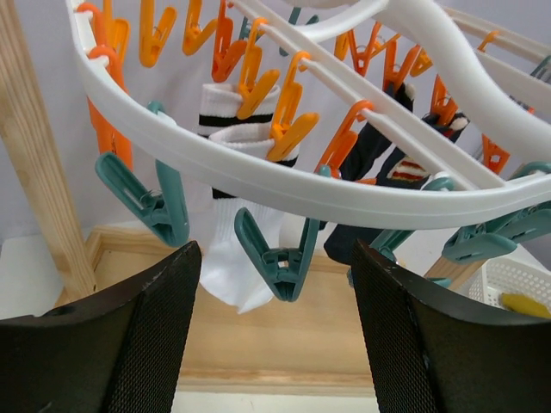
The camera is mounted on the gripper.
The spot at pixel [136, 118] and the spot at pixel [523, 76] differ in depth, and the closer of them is the spot at pixel [136, 118].
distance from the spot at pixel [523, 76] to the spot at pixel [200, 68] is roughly 0.376 m
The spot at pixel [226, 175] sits 0.116 m from the camera.
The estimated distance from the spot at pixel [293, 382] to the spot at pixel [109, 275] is 0.339 m.
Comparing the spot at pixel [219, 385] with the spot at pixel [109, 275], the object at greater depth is the spot at pixel [109, 275].
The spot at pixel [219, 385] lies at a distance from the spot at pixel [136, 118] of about 0.433 m.
